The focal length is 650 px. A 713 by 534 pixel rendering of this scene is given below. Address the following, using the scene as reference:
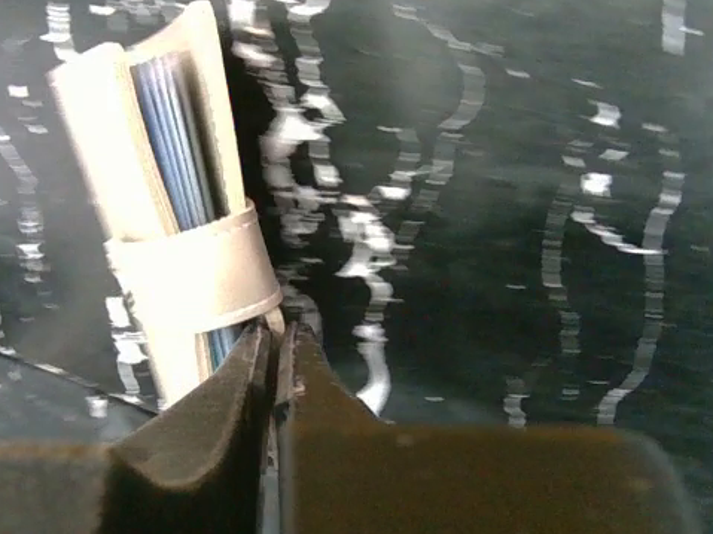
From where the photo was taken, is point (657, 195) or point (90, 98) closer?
point (657, 195)

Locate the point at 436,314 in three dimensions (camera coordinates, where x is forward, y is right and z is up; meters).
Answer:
(0.162, 0.020, -0.012)

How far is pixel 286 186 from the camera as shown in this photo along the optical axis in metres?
0.168

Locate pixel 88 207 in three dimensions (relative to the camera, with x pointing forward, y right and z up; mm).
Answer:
(208, -89, 20)

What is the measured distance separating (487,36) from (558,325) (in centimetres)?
6.5

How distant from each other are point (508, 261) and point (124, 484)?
119 millimetres

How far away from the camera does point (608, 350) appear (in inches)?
5.73

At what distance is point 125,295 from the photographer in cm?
21.6

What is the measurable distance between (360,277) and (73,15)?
0.367 feet

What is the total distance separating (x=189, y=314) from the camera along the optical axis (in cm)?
16.5

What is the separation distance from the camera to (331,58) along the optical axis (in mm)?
148

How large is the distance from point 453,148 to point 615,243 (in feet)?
0.128

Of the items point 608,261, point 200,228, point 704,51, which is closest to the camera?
point 704,51

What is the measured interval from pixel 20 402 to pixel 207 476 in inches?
10.47

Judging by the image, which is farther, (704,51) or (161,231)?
(161,231)

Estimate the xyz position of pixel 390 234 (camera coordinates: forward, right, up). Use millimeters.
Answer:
(159, 8, 8)

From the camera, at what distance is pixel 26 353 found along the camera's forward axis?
26.3 cm

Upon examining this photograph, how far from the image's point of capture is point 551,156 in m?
0.135

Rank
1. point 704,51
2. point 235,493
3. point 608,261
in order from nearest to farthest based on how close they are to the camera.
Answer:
point 235,493, point 704,51, point 608,261

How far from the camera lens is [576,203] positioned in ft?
0.446

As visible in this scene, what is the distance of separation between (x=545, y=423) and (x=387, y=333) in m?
0.044

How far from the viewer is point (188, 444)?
0.252ft

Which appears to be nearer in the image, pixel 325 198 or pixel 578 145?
pixel 578 145
